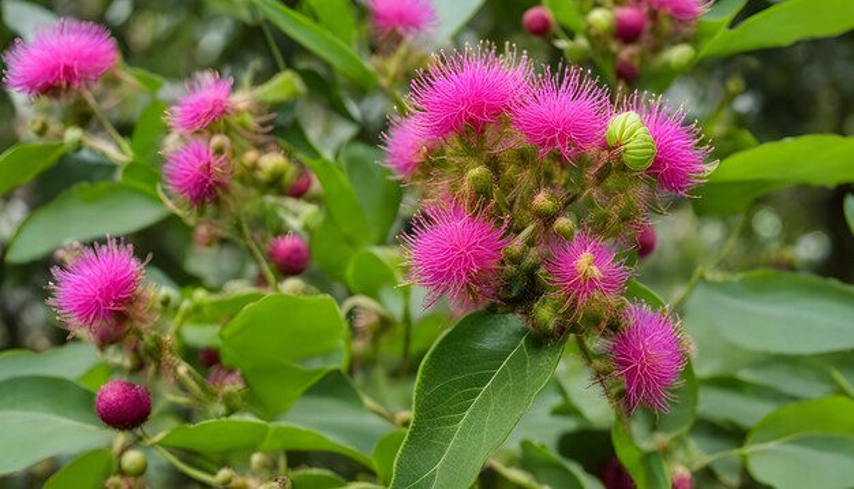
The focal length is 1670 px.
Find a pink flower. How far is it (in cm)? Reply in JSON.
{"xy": [467, 92], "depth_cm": 34.0}
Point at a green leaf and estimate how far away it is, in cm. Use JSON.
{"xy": [83, 217], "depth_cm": 46.0}
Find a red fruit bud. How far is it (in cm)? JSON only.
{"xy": [123, 404], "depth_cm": 37.4}
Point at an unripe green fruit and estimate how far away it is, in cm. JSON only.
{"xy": [632, 140], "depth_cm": 32.5}
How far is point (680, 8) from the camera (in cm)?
43.5
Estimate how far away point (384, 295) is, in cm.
44.7
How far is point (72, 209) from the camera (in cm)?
46.3
